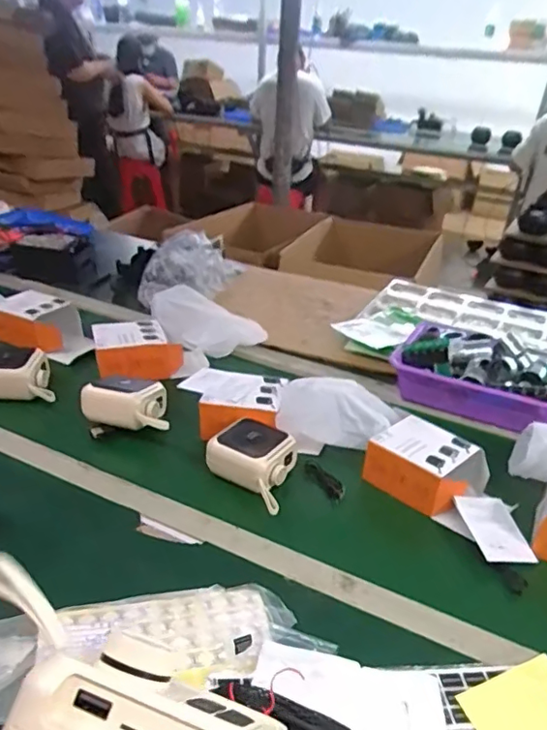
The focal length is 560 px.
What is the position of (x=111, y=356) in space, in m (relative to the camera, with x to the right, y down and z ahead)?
(-0.259, 0.001, 0.937)

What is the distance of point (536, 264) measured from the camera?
7.717 feet

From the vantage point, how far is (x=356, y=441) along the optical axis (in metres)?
0.778

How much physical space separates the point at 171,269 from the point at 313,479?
66.5cm

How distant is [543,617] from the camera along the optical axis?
1.839ft

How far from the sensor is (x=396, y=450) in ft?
2.292

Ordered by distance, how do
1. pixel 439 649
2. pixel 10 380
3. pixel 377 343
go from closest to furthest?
pixel 439 649, pixel 10 380, pixel 377 343

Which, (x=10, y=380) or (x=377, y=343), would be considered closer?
(x=10, y=380)

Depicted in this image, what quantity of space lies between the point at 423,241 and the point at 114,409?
167.9cm

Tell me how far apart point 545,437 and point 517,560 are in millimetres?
164

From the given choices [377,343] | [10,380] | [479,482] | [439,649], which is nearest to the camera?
[439,649]

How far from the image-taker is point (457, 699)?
423 millimetres

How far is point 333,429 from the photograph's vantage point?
77.5cm

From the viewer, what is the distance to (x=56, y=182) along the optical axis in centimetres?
225.7

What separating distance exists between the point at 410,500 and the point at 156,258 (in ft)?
2.744

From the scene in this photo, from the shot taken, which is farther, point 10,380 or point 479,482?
point 10,380

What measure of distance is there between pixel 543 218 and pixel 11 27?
1.963 meters

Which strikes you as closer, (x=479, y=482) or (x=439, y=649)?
(x=439, y=649)

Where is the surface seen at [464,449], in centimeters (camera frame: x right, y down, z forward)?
(24.1, 11.3, 69.2)

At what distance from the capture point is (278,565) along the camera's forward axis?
57.4 cm

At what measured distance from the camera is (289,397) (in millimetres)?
790

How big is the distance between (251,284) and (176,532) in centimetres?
85.9

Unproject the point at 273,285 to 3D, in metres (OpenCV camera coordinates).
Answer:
(0.004, -0.165, 1.420)
